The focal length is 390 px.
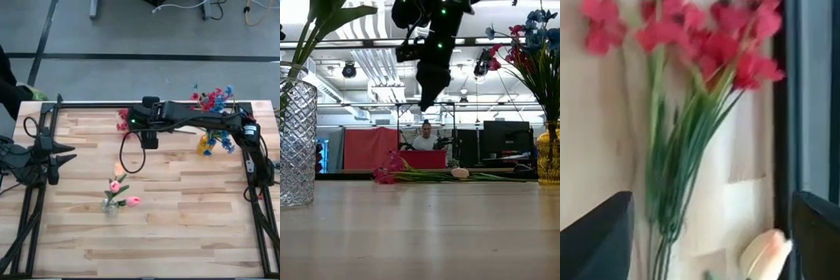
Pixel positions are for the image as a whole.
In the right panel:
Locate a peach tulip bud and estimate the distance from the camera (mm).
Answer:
(765, 256), 307 mm

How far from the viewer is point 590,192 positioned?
10.07 inches

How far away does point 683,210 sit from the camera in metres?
0.280

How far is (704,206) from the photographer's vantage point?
0.305 meters

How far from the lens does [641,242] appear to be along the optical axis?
277 mm

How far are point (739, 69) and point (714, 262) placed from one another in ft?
0.511

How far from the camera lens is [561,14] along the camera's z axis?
24.0cm

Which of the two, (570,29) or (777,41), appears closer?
(570,29)

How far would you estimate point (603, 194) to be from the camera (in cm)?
26.0

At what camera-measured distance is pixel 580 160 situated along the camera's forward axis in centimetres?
25.1

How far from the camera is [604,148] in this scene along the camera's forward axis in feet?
0.850

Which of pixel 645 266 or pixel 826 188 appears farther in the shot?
pixel 826 188

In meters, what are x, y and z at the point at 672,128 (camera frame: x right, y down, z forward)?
(-0.019, -0.008, 0.271)

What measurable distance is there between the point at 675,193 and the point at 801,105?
13.5cm

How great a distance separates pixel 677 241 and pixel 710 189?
1.86 inches

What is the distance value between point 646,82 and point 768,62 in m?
0.090

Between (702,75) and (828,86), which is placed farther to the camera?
(828,86)

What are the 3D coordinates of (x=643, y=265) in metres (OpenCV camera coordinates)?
(-0.041, 0.091, 0.279)
